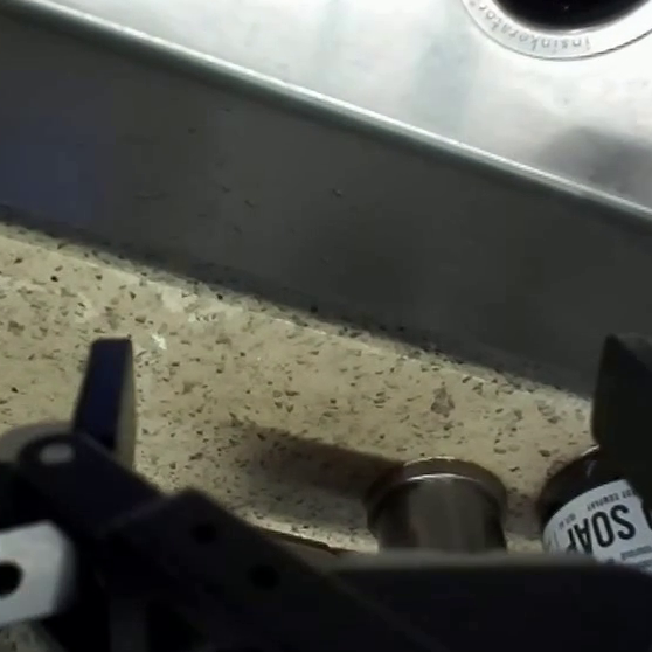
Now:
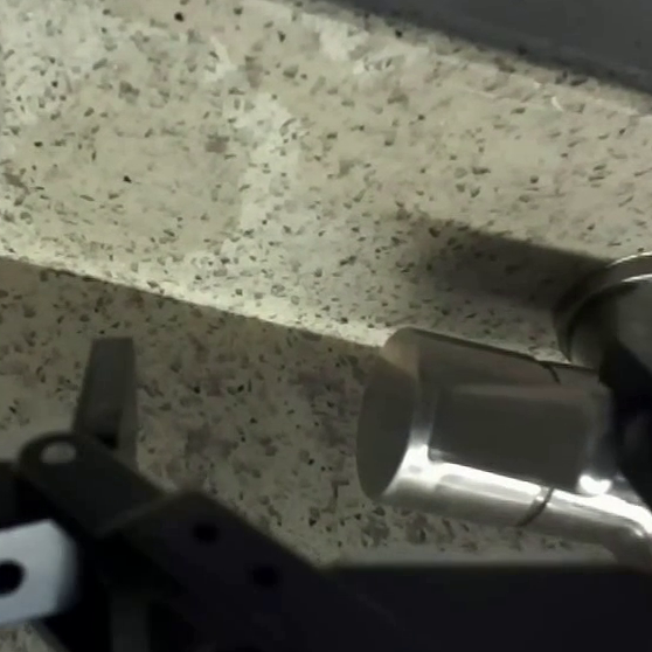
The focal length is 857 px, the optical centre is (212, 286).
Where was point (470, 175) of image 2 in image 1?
[284, 396]
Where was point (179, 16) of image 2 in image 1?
[54, 278]
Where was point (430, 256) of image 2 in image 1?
[261, 454]
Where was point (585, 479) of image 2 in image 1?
hidden
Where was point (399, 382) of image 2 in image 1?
hidden
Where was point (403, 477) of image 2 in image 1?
hidden
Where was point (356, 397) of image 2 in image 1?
hidden
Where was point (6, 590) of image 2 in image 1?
on the gripper
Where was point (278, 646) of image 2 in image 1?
on the gripper
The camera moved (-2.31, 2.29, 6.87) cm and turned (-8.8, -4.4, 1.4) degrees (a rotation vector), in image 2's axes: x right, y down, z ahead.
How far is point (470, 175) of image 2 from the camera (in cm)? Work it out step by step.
In image 1: (284, 396)
Lens distortion: small
Without the rotation = (284, 396) rotated by (8.8, 4.4, -1.4) degrees = (351, 262)
Disparity in x = 351 - 470 = -119 px
Pixels from centre = 351 - 212 = 139 px
Depth = (focal length * move right - pixels from centre * move ahead) / disparity = (857 * (-2.31) - 139 * 6.87) / (-119) = (-1979.67 - 954.93) / (-119) = -2934.6 / (-119) = 24.7 cm
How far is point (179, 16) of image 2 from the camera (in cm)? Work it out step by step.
In image 1: (54, 278)
Lens distortion: small
Without the rotation = (54, 278) rotated by (8.8, 4.4, -1.4) degrees = (118, 149)
Disparity in y = 149 - 16 = 133 px
Pixels from centre = 149 - 286 = -137 px
Depth = (focal length * move down - pixels from centre * move ahead) / disparity = (857 * 2.29 - (-137) * 6.87) / 133 = (1962.53 - (-941.19)) / 133 = 2903.72 / 133 = 21.8 cm
